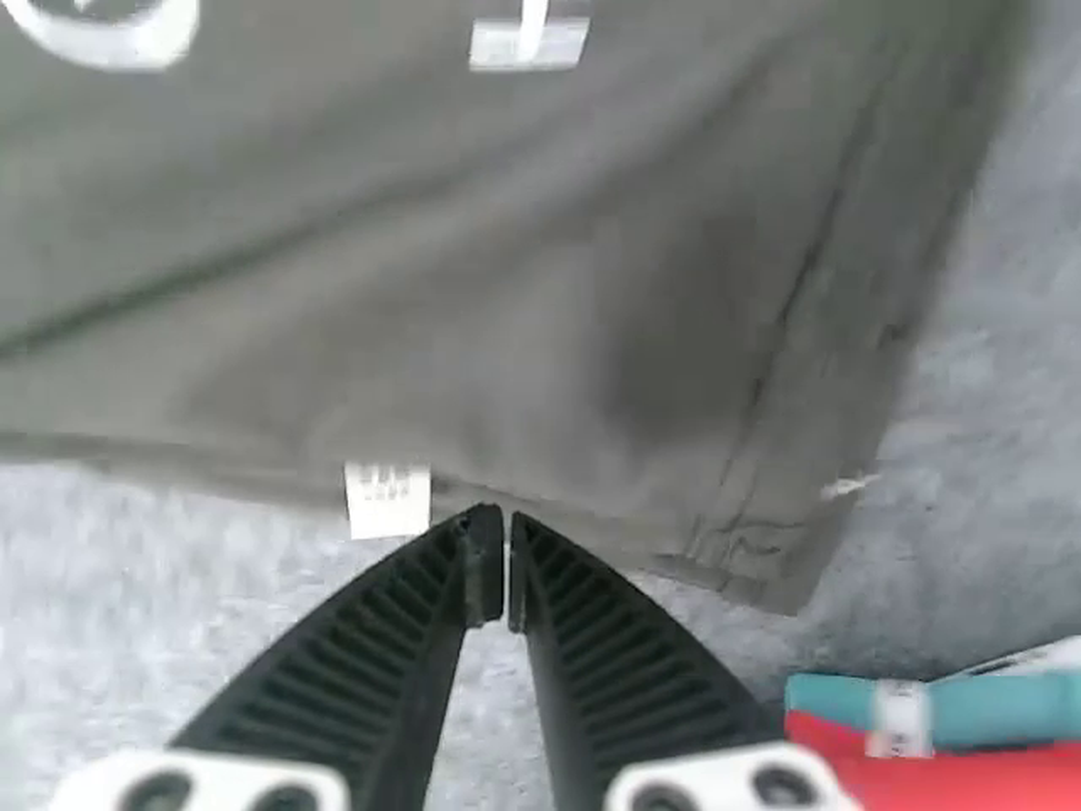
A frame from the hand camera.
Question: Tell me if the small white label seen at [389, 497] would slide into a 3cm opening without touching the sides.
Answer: yes

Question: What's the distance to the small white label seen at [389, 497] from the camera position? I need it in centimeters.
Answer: 16.6

